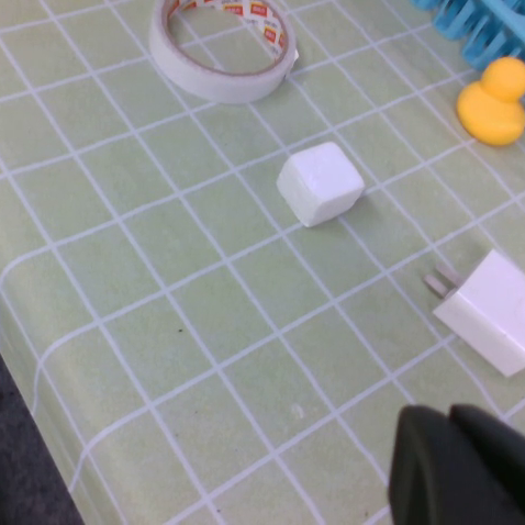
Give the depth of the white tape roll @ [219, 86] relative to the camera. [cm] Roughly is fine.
41 centimeters

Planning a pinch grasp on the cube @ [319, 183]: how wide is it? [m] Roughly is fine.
0.04 meters

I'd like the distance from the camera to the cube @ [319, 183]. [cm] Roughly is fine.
37 centimeters

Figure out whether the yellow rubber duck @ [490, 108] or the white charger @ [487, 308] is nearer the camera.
the white charger

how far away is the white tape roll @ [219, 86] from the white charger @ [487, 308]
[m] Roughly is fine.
0.20 meters

